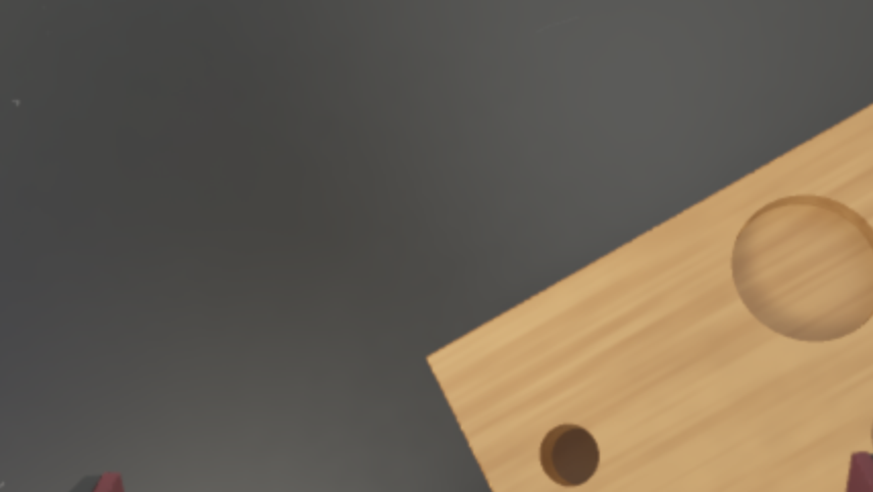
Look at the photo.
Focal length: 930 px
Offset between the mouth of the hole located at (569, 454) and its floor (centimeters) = 3.1
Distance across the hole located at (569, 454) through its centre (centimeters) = 1.6
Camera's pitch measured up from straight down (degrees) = 18
